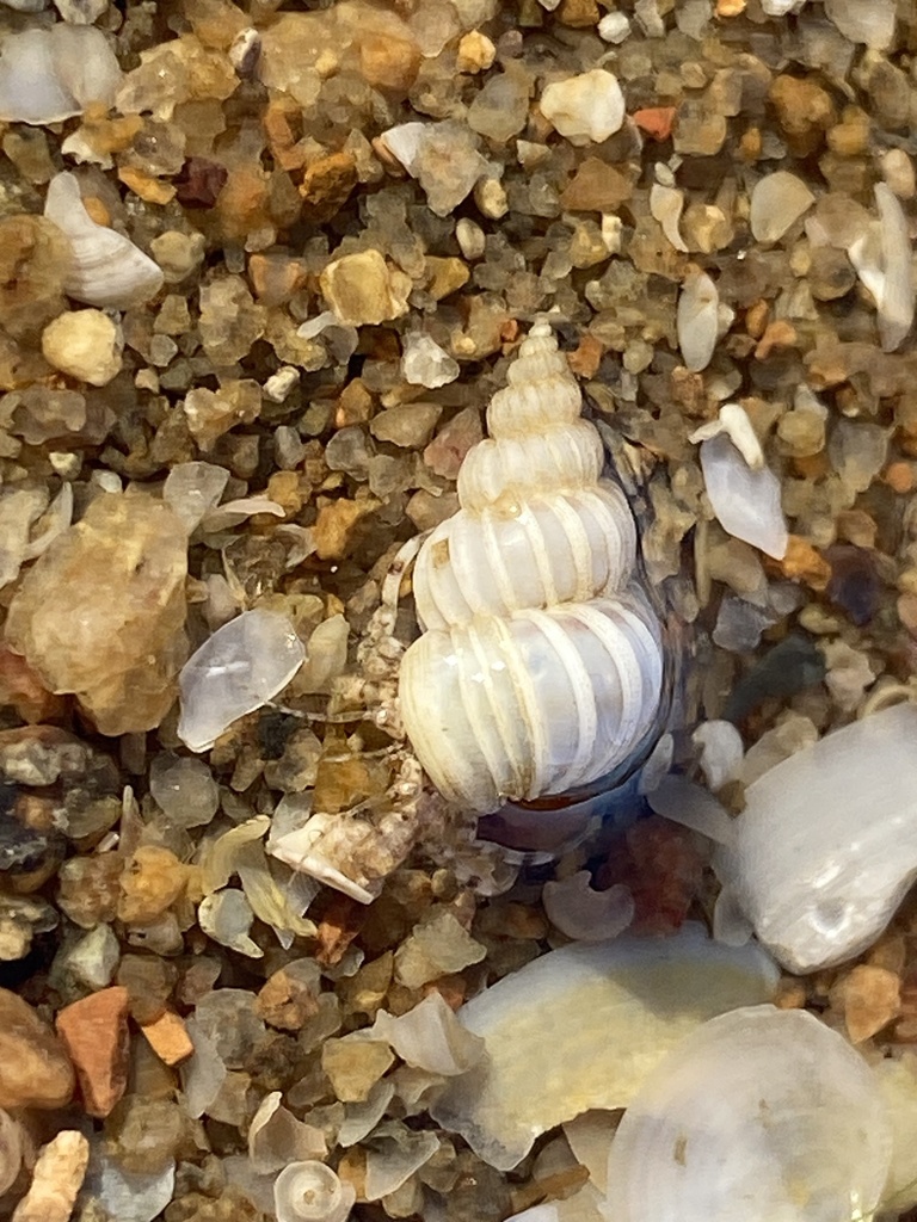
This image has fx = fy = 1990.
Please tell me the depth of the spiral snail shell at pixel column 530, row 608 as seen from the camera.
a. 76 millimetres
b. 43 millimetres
a. 76 millimetres
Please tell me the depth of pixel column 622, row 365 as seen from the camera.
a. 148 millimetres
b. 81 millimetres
b. 81 millimetres
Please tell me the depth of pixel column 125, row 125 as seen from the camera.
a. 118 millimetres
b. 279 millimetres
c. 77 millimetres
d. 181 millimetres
c. 77 millimetres
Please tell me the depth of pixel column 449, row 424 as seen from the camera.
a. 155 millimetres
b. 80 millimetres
b. 80 millimetres
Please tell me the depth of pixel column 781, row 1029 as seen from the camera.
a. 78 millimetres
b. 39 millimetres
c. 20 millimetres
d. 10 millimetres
a. 78 millimetres
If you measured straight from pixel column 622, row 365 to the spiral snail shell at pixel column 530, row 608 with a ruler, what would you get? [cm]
1.2 centimetres
